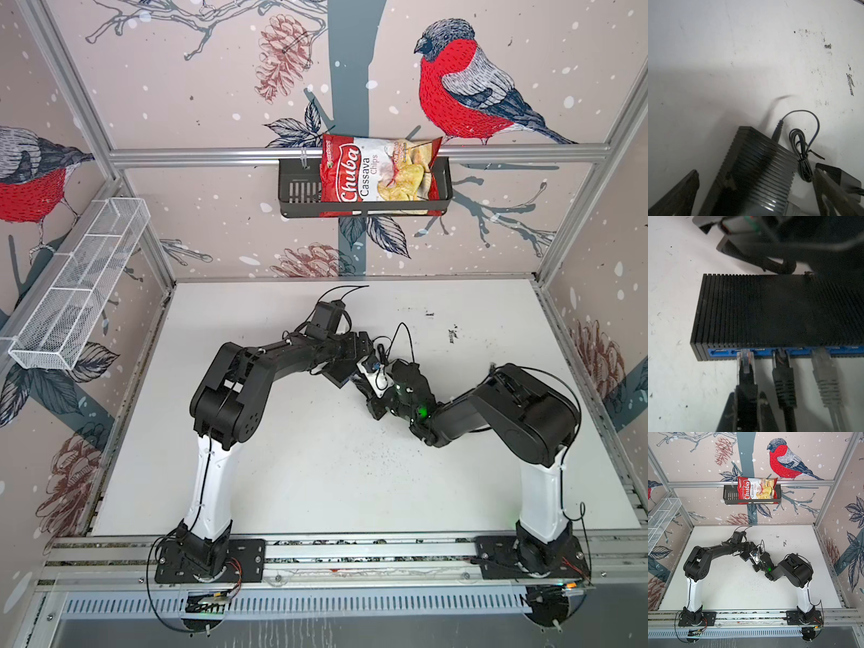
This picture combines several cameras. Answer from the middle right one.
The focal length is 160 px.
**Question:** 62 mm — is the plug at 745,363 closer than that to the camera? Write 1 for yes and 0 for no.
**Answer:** 0

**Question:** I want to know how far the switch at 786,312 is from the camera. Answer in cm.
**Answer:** 12.4 cm.

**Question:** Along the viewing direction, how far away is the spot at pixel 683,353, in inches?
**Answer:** 5.0 in.

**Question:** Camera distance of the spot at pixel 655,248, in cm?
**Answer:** 19.6 cm.

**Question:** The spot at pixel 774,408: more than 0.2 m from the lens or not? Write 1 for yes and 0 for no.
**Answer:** 0

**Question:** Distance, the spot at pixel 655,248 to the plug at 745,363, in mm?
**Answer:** 194 mm.

